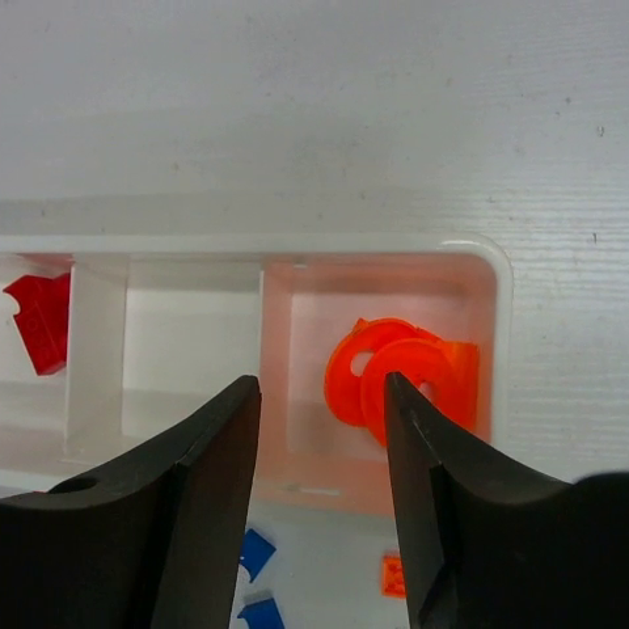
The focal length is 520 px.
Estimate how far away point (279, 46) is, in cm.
24.6
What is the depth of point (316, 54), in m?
0.241
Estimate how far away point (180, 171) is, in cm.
25.5
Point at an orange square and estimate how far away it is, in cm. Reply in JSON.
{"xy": [393, 586], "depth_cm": 22.6}
